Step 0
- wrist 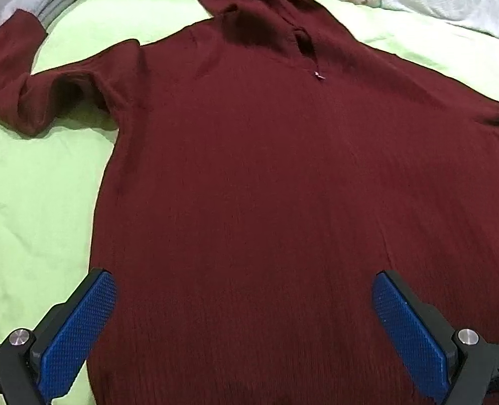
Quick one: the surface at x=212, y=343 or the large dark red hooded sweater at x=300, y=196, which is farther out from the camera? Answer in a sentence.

Given the large dark red hooded sweater at x=300, y=196 and the surface at x=212, y=343, the farther one from the lens is the large dark red hooded sweater at x=300, y=196.

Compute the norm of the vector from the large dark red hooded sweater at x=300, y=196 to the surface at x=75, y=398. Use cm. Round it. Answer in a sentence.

Measured in 3D, the distance from the large dark red hooded sweater at x=300, y=196 to the surface at x=75, y=398 is 23 centimetres.

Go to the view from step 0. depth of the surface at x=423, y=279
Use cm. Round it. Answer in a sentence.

Seen from the camera, the surface at x=423, y=279 lies at a depth of 22 centimetres.

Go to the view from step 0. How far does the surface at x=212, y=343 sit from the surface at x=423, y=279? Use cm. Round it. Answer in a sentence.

The segment joining the surface at x=423, y=279 and the surface at x=212, y=343 has a length of 17 centimetres.

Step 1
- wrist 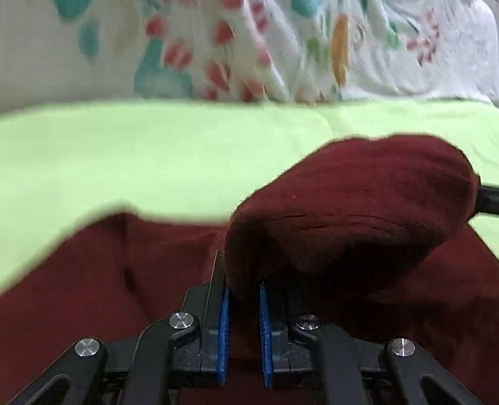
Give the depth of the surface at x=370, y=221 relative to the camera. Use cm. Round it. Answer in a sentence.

The surface at x=370, y=221 is at a depth of 9 centimetres.

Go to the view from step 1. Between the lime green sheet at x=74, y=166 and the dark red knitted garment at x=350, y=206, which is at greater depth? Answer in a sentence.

Ranking the lime green sheet at x=74, y=166 and the dark red knitted garment at x=350, y=206 by depth, the farther comes out as the lime green sheet.

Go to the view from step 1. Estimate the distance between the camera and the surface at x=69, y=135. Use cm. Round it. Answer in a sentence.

From where the picture was taken, the surface at x=69, y=135 is about 32 centimetres away.

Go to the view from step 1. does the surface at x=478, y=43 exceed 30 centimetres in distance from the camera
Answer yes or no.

Yes.

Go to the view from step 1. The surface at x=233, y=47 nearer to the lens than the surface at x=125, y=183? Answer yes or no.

No.

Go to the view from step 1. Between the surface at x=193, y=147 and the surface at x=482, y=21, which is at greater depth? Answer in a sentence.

Given the surface at x=193, y=147 and the surface at x=482, y=21, the farther one from the lens is the surface at x=482, y=21.

